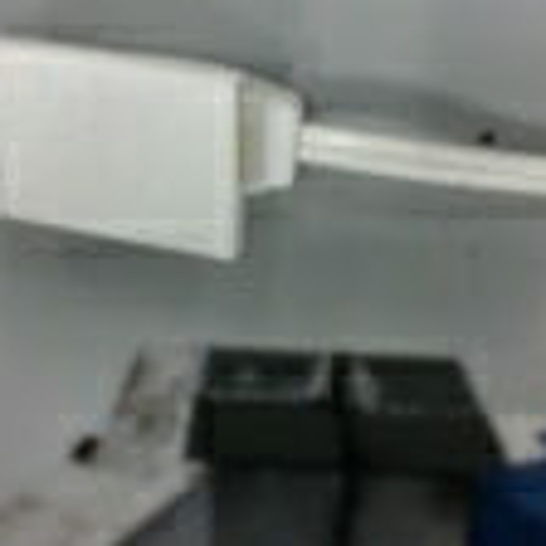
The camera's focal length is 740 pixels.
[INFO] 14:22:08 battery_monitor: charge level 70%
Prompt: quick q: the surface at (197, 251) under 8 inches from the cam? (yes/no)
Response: yes

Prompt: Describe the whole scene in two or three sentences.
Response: A white, box-like object with a pale cable or strip running off to the right crosses the upper part of the view, in front of a plain grey surface. Below are two dark, box-like shapes side by side, with a whitish, marked surface to their left and something blue in the lower right corner. The image is blurry, so fine details are hard to make out.

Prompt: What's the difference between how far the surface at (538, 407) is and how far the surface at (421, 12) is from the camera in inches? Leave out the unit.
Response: 1.3

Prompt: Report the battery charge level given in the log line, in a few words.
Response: 70%

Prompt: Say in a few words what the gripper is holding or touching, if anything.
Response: Can't tell; no clear grip visible

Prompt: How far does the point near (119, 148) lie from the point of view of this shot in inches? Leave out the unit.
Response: 4.8

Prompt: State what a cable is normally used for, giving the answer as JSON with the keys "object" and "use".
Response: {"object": "cable", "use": "carrying electrical power or data between devices"}

